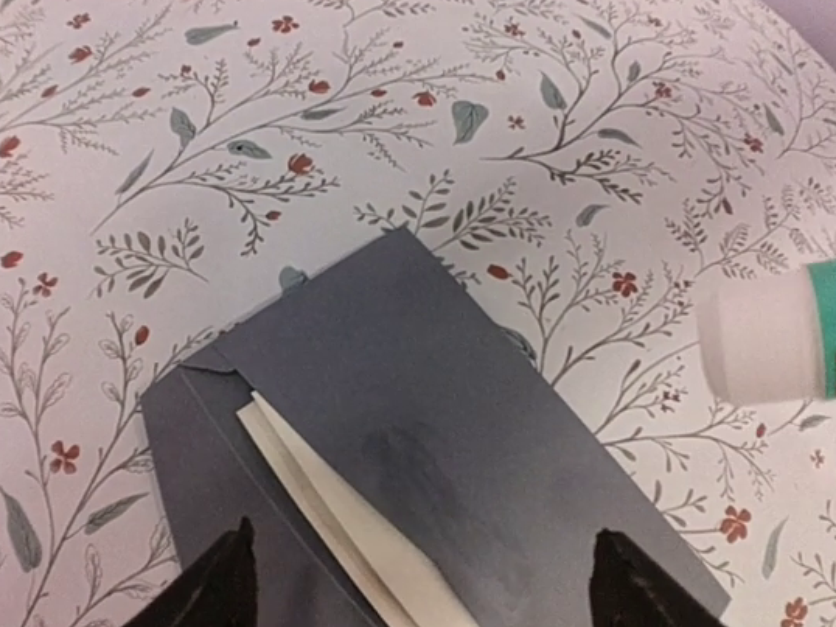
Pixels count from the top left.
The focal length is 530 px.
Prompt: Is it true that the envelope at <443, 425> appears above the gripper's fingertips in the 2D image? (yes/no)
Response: yes

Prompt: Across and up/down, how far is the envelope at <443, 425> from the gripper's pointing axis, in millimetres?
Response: right by 7 millimetres, then down by 34 millimetres

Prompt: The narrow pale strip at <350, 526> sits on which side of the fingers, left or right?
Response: left

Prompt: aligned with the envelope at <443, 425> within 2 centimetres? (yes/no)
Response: no

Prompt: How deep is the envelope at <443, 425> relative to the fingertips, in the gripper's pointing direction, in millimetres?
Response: approximately 83 millimetres

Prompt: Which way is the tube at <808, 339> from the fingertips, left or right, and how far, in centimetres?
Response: right by 5.7 centimetres

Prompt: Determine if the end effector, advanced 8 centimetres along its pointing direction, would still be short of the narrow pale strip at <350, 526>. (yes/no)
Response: no

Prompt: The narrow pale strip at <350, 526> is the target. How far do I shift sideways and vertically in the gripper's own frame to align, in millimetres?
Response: left by 24 millimetres, then down by 49 millimetres

